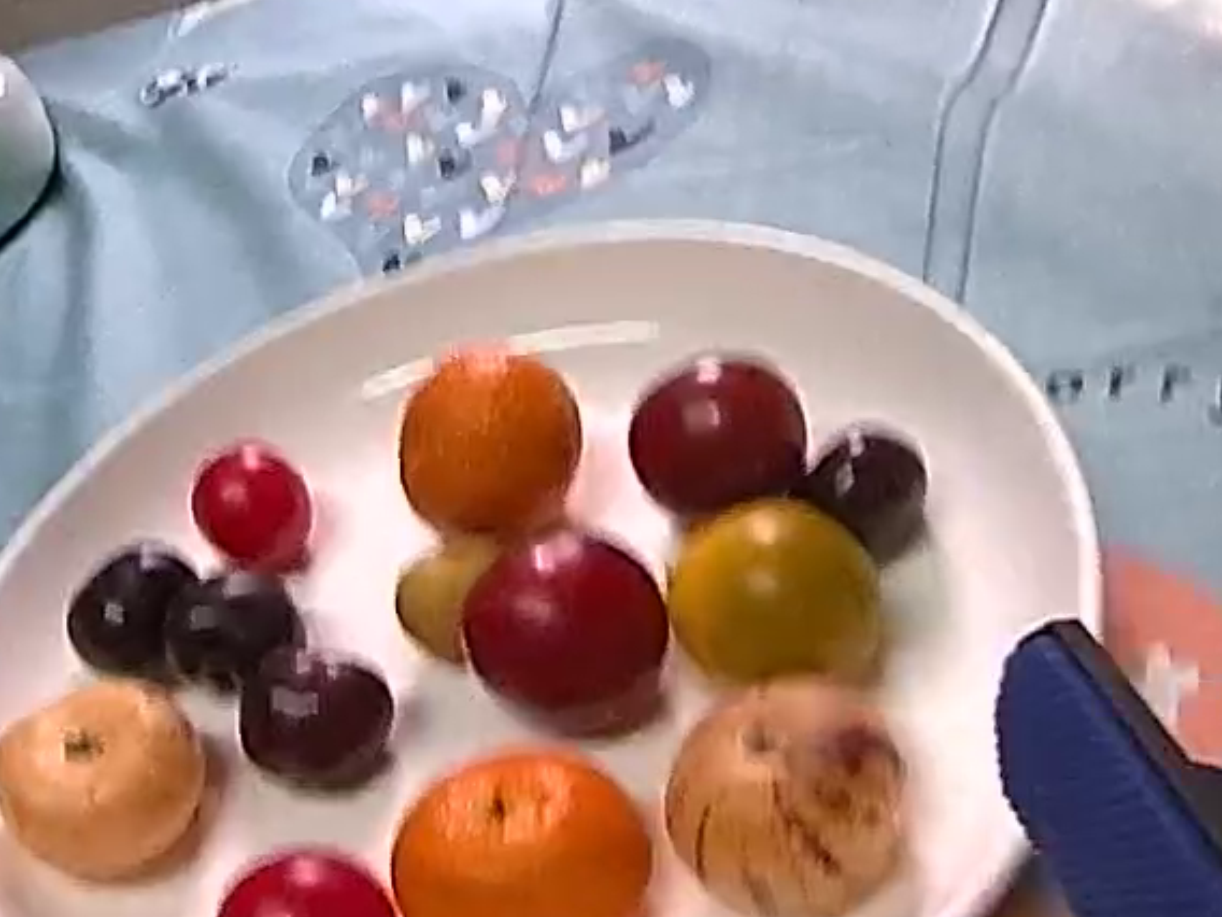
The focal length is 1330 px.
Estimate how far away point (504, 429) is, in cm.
29.4
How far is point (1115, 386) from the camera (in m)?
0.29
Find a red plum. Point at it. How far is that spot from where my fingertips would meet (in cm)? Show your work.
Where the fingertips would meet: at (469, 629), depth ≈ 12.9 cm
Red plum: at (719, 433), depth ≈ 27.7 cm
Forward = object depth − fingertip depth = 27.7 − 12.9 = 14.8 cm
Right of the fingertips ≈ 5.4 cm
Down from the fingertips ≈ -0.1 cm
Total distance = √(forward² + right² + down²) = √(14.8² + 5.4² + (-0.1)²) = 15.8 cm
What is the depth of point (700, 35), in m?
0.50
